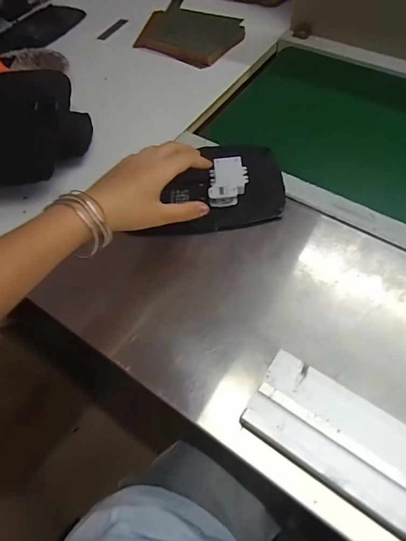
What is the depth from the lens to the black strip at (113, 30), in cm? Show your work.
Opposite edges: (99, 40), (125, 19)
Actual size across the line of sight ≈ 7.3 cm
Size in pixels = √((125 − 99)² + (40 − 19)²) = 33 px
Focal length ≈ 360 px
Distance = focal length × actual size / size in pixels = 360 × 7.3 / 33 = 79.6 cm
